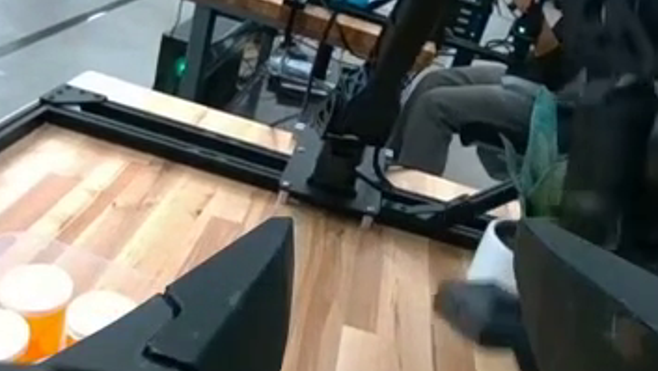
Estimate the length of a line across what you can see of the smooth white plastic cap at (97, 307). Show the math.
True span ~ 4.1 cm
Edges: (67, 325), (120, 295)
Span in the image = sqrt((120 - 67)**2 + (325 - 295)**2) = 61 px
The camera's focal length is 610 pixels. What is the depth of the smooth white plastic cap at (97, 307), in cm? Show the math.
Distance from the camera = focal length * true span / span in the image = 610 * 4.1 / 61 = 41.0 cm
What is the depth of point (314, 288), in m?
0.598
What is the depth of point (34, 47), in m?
2.953
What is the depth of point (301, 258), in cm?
63.7
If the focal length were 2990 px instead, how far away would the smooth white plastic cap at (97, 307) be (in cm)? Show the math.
Distance from the camera = focal length * true span / span in the image = 2990 * 4.1 / 61 = 201.0 cm
